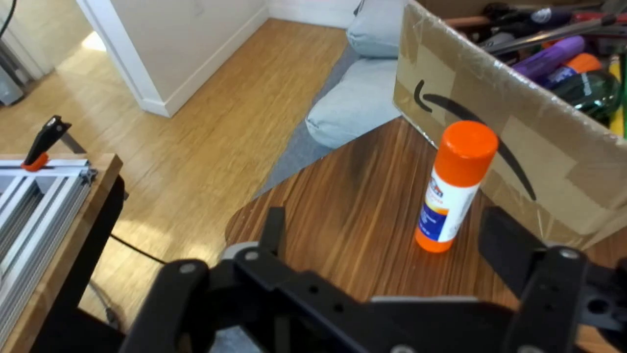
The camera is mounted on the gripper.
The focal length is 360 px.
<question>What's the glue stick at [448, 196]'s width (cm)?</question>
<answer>2.5 cm</answer>
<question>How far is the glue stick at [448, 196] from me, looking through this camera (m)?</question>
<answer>0.200 m</answer>
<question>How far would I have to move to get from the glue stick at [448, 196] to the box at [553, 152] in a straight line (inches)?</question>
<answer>2.7 in</answer>
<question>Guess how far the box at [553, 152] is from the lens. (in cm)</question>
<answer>20.7 cm</answer>
